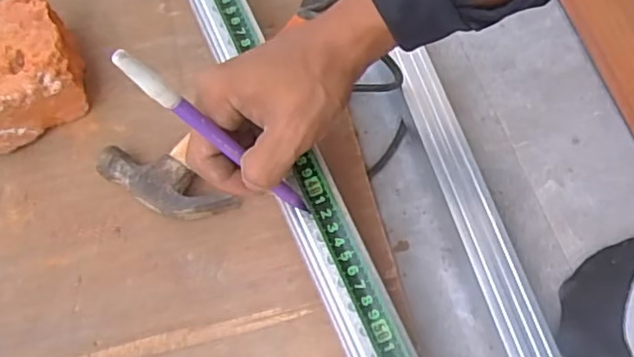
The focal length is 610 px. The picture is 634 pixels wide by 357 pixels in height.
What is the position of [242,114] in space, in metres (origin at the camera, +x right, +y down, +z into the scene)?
(-0.042, -0.036, 0.336)

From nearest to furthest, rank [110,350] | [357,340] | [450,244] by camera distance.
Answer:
[357,340] < [110,350] < [450,244]

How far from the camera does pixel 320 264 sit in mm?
374

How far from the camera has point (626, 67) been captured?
52.3cm

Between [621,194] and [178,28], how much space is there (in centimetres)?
38.9

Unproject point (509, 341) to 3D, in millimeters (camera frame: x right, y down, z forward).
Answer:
(121, 103, 383)

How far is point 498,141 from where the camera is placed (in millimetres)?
496

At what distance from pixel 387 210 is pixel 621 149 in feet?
0.662

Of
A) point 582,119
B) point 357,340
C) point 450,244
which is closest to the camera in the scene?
point 357,340

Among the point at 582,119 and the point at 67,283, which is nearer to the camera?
the point at 67,283

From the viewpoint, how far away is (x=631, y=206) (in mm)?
465

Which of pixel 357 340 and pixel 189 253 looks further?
pixel 189 253

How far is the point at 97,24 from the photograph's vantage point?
53.8 centimetres

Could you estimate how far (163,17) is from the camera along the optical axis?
1.761 feet

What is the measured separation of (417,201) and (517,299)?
110 millimetres

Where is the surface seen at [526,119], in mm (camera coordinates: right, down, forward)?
(174, -49, 504)

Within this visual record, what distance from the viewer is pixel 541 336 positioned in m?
0.387

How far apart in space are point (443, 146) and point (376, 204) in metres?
0.066

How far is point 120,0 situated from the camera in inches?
21.70

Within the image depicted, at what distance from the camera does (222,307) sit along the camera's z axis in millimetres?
416

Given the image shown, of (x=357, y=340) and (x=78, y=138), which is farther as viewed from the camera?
(x=78, y=138)

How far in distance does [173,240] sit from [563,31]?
0.384 m

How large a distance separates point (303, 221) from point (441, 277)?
124 millimetres
